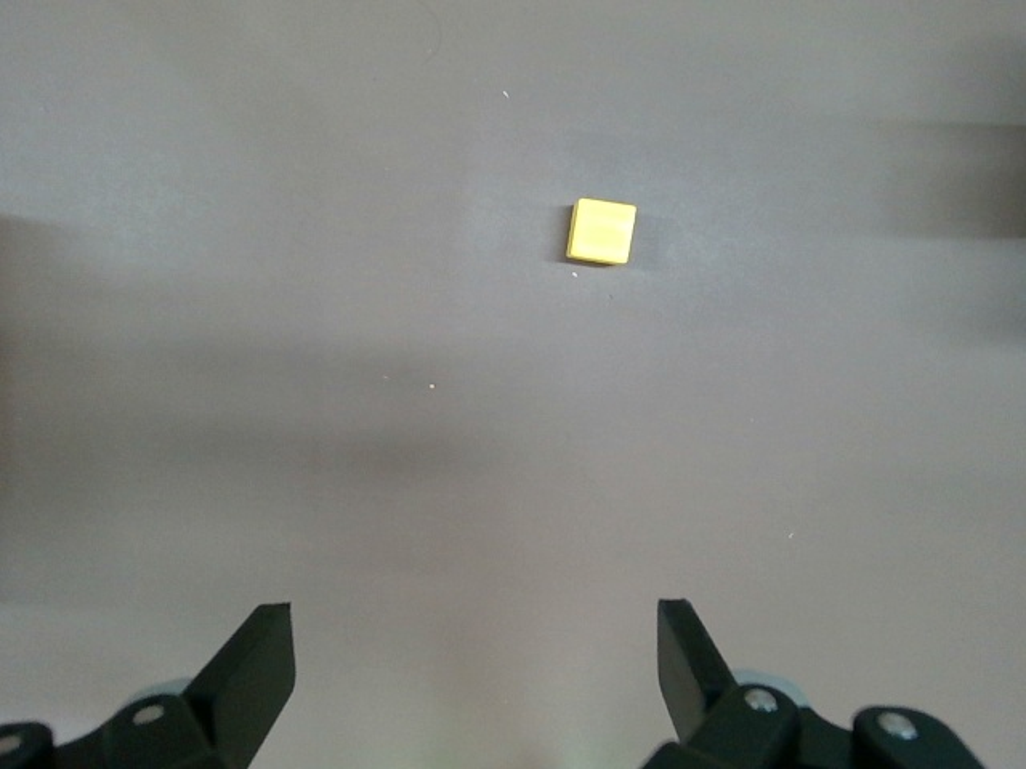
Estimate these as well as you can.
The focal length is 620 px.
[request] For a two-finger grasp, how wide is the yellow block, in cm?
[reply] 5.1
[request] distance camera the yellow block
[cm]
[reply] 53.1
